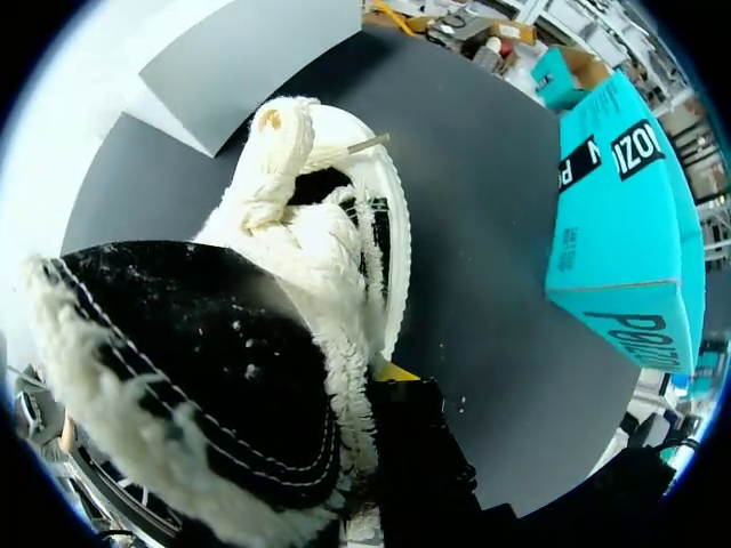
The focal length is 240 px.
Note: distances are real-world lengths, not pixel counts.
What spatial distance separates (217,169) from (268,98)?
10.3cm

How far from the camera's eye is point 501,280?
197mm

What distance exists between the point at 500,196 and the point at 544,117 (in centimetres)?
19.6

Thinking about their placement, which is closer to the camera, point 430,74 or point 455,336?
point 455,336

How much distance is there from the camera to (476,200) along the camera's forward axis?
20.4cm

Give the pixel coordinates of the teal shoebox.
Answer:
[617,217]

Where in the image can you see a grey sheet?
(251, 56)

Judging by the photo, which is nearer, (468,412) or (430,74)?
(468,412)

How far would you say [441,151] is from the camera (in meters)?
0.21

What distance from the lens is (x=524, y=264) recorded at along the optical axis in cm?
20.0

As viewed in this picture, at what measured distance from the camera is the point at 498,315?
0.635 feet

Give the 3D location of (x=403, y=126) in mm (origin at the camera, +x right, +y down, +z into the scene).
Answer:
(37, -146, 210)

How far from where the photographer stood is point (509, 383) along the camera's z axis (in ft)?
0.61

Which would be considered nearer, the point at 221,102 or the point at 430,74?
the point at 221,102

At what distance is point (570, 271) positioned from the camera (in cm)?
16.2

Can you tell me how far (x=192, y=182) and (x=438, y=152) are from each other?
258mm

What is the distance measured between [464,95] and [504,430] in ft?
1.26

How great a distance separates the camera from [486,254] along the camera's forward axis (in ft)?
0.65

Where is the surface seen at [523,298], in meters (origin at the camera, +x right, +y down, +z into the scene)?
(0.151, 0.027, 0.196)
